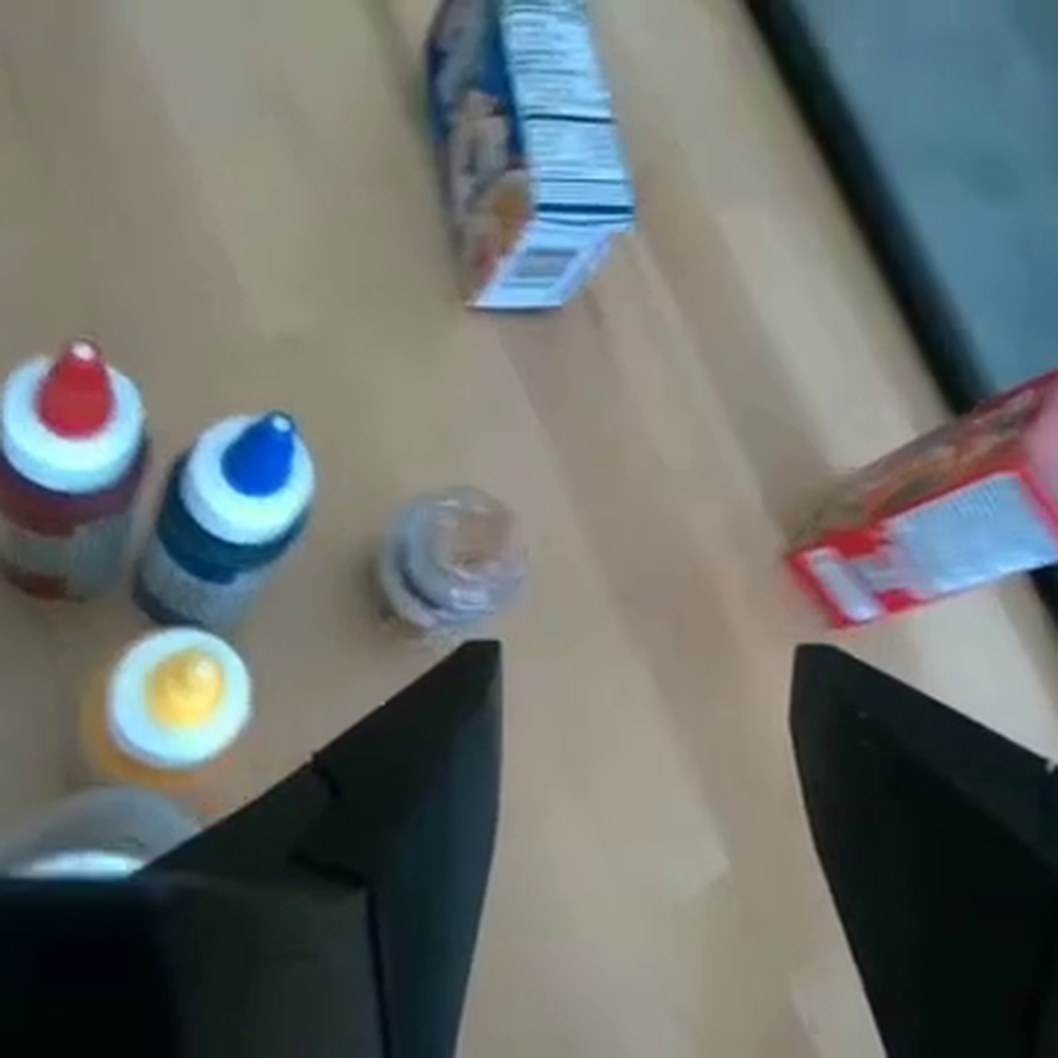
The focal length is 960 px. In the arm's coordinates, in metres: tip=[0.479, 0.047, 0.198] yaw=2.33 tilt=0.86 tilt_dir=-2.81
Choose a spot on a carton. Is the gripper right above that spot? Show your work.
Carton: pixel (530, 160)
Where the gripper would land: (292, 829)
Offset right in the picture ~ 0.038 m
Offset up in the picture ~ 0.209 m
Picture right, in the arm's axes = (cos(yaw), sin(yaw)) = (cos(2.33), sin(2.33)) = (-0.688, 0.725)
Picture up, in the arm's axes = (-sin(yaw), cos(yaw)) = (-0.725, -0.688)
Move = offset right * picture right + offset up * picture up = 0.038 * (-0.688, 0.725) + 0.209 * (-0.725, -0.688) = (-0.178, -0.116) m
Target = tip + move = (0.479, 0.047) + (-0.178, -0.116) = (0.301, -0.069) m
Distance to move = sqrt((-0.178)**2 + (-0.116)**2) = 0.212 m
Lined up (within 0.02 m)? 0.212 >= 0.02, so no
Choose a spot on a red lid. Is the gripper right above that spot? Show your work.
Red lid: pixel (74, 392)
Where the gripper would land: (292, 829)
Offset right in the picture ~ -0.073 m
Offset up in the picture ~ 0.072 m
Picture right, in the arm's axes = (cos(yaw), sin(yaw)) = (cos(2.33), sin(2.33)) = (-0.688, 0.725)
Picture up, in the arm's axes = (-sin(yaw), cos(yaw)) = (-0.725, -0.688)
Move = offset right * picture right + offset up * picture up = -0.073 * (-0.688, 0.725) + 0.072 * (-0.725, -0.688) = (-0.002, -0.102) m
Target = tip + move = (0.479, 0.047) + (-0.002, -0.102) = (0.477, -0.055) m
Distance to move = sqrt((-0.002)**2 + (-0.102)**2) = 0.102 m
Lined up (within 0.02 m)? 0.102 >= 0.02, so no
